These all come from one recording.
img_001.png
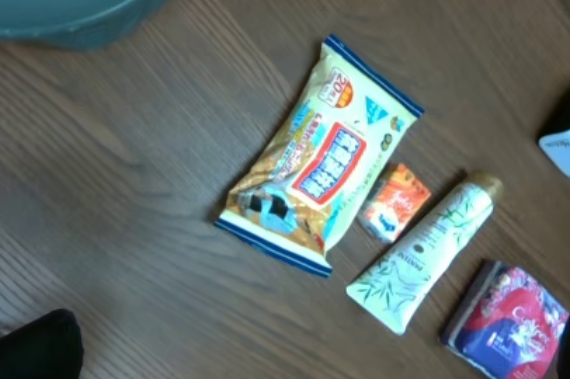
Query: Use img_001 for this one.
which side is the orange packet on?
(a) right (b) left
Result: (a)
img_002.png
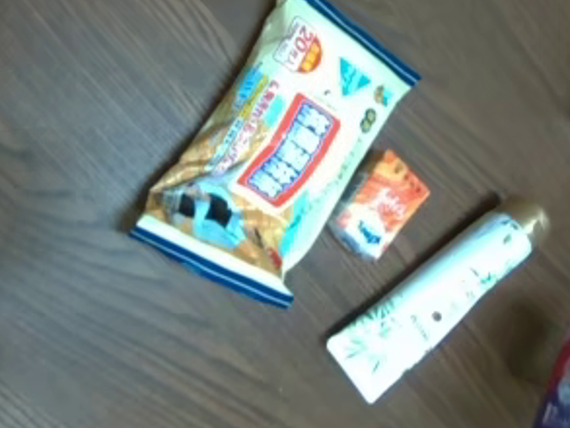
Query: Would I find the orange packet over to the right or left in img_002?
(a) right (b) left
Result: (a)
